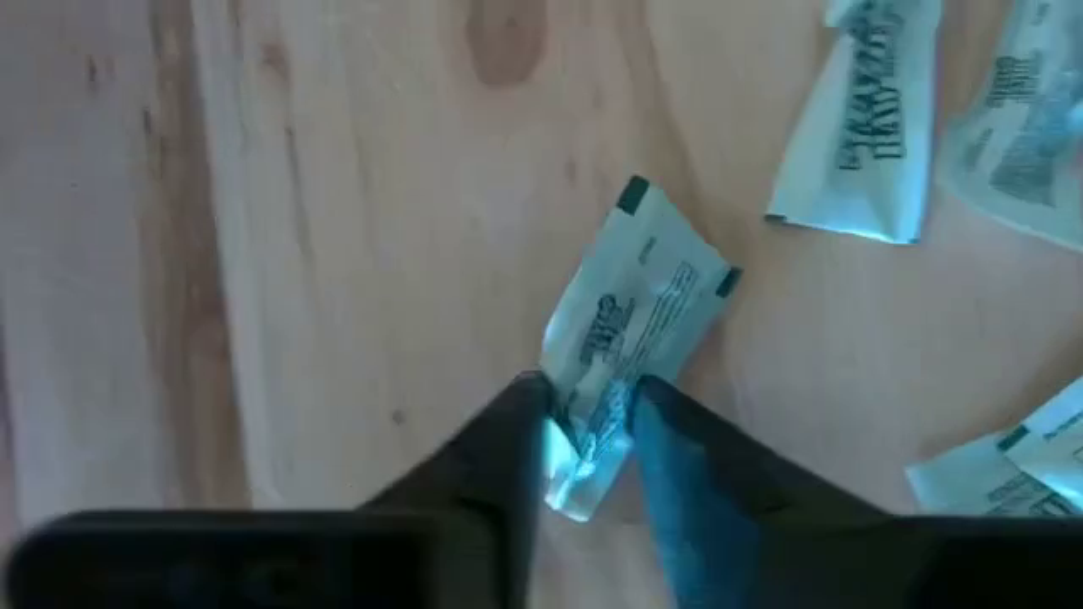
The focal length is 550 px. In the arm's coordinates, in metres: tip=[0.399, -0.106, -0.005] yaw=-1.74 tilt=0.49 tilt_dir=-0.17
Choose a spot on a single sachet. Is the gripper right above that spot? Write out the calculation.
Single sachet: at (635, 313)
Where the gripper would land: (596, 406)
Offset right in the image ≈ 0.006 m
Offset up in the image ≈ 0.017 m
Image right, in the arm's axes = (cos(yaw), sin(yaw)) = (cos(-1.74), sin(-1.74)) = (-0.168, -0.986)
Image up, in the arm's axes = (-sin(yaw), cos(yaw)) = (0.986, -0.168)
Move = offset right × image right + offset up × image up = 0.006 × (-0.168, -0.986) + 0.017 × (0.986, -0.168) = (0.016, -0.009) m
Goal = tip + move = (0.399, -0.106) + (0.016, -0.009) = (0.415, -0.115) m
Distance to move = √(0.016² + (-0.009)²) = 0.018 m
Lined up (within 0.02 m)? 0.018 < 0.02, so yes
